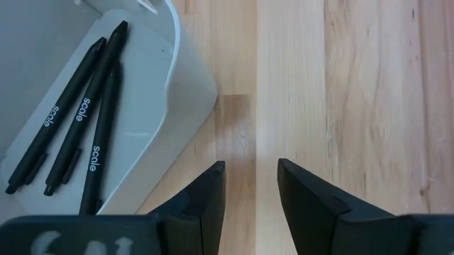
The white bin @ (x=51, y=28) appears at a camera distance of 15.3 centimetres.
The gripper, to aim squarely at the white bin @ (x=51, y=28), must move in the image up.
The side offset from the fingertips to the white bin @ (x=51, y=28) works out to 13.0 centimetres to the left.
